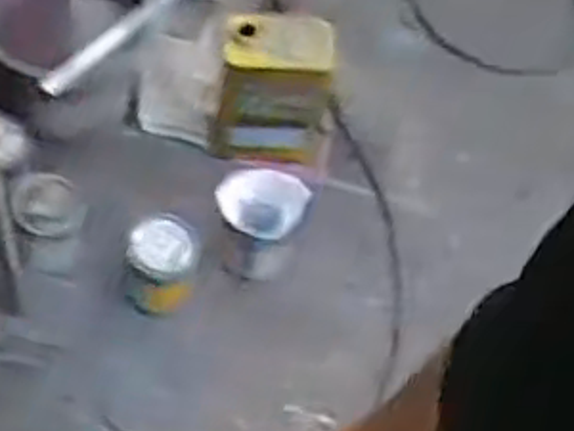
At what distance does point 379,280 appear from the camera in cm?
159.7

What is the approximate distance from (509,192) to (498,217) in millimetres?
54

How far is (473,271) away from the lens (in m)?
1.676

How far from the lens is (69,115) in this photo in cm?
164.8

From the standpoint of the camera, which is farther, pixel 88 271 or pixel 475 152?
pixel 475 152

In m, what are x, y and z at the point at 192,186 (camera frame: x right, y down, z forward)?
(-0.148, -0.045, 1.683)

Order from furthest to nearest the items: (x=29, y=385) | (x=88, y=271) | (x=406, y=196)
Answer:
1. (x=406, y=196)
2. (x=88, y=271)
3. (x=29, y=385)

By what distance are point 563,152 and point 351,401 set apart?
0.584 m

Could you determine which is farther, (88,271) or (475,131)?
(475,131)

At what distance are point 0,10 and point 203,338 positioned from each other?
58.9cm

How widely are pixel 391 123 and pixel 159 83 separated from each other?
1.239ft

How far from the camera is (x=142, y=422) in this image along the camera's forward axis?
57.55 inches

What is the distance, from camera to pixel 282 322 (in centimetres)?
152.7

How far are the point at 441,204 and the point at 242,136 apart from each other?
1.096 ft

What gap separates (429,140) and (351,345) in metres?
0.369

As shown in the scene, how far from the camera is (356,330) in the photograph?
1555 mm

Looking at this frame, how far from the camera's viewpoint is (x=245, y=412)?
59.07 inches

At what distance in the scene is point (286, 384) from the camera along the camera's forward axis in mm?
1516

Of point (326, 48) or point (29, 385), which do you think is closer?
point (29, 385)

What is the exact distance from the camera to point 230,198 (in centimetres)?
150.3

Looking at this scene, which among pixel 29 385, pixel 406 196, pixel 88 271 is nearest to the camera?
pixel 29 385

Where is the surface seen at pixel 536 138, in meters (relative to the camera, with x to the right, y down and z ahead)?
(0.403, -0.125, 1.798)

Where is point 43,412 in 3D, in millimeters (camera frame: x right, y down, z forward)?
(-322, 261, 1406)
